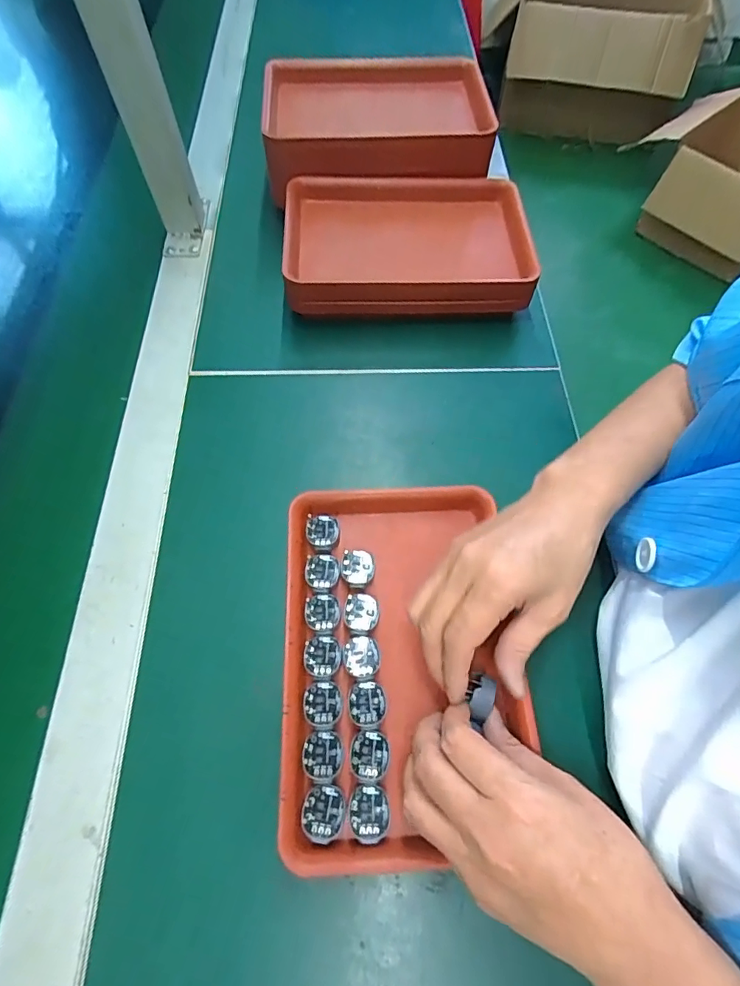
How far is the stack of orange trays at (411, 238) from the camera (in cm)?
49.7
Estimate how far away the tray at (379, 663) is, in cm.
33.4
